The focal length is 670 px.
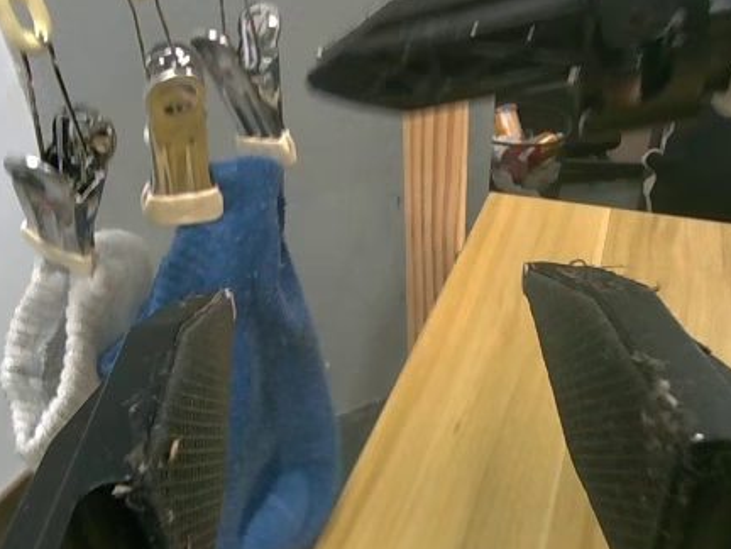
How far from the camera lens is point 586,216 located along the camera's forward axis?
527mm

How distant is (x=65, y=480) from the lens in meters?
0.06

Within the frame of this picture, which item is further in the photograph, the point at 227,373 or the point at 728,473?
the point at 227,373

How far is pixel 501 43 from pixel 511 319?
29.1cm

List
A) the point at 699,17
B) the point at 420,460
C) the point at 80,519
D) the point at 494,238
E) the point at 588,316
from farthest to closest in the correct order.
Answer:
1. the point at 494,238
2. the point at 420,460
3. the point at 699,17
4. the point at 588,316
5. the point at 80,519

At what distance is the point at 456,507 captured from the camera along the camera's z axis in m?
0.32

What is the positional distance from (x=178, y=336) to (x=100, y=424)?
15 mm

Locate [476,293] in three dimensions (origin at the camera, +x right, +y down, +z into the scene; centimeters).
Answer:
(7.5, 1.2, 45.2)

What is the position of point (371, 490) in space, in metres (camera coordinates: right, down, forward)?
(0.003, 0.106, 0.328)

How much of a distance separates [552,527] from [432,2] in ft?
0.81

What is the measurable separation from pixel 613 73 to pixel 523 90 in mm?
21

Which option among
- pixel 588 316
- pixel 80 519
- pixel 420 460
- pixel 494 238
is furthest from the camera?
pixel 494 238

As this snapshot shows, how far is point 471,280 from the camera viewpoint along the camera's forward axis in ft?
1.52

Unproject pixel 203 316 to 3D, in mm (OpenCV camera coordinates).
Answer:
(-22, 5, 88)

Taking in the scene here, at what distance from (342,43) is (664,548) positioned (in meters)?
0.14

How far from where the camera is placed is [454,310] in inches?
17.25

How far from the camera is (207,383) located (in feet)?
0.28

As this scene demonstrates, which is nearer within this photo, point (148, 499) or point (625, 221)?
point (148, 499)

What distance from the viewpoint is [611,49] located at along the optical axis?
0.15 m

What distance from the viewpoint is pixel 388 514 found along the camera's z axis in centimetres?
31.7

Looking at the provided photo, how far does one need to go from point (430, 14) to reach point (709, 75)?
0.220ft

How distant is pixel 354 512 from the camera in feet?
1.04

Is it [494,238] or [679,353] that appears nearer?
[679,353]
